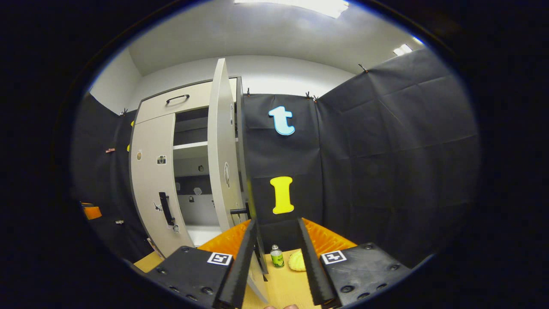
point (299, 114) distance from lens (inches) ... 36
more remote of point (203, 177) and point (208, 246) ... point (203, 177)
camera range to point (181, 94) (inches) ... 12
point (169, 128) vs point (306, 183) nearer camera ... point (169, 128)
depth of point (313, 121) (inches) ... 37
